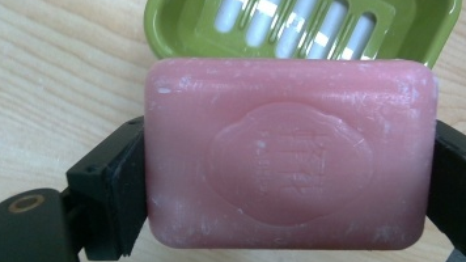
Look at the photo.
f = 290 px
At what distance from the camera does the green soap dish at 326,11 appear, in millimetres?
144 millimetres
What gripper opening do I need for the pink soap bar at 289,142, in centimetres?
5 centimetres
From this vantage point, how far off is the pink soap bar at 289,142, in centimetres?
7 centimetres
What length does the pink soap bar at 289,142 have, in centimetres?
7 centimetres
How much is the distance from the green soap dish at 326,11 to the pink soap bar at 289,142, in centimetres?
10 centimetres
